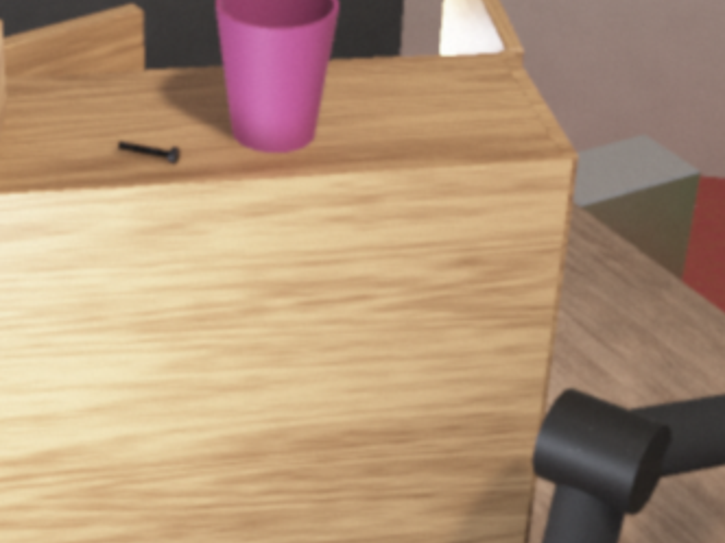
* **the cup at (x=276, y=59) depth value:** 1.18m.
* **point (x=167, y=376) range from camera:** 1.26m.
* **nearer the camera, point (x=167, y=345) or point (x=651, y=142):** Point (x=167, y=345).
* **proximity winner point (x=612, y=151) vs point (x=197, y=472):** Point (x=197, y=472).
* **straight-line distance point (x=612, y=151) to the cup at (x=276, y=59):** 1.70m.
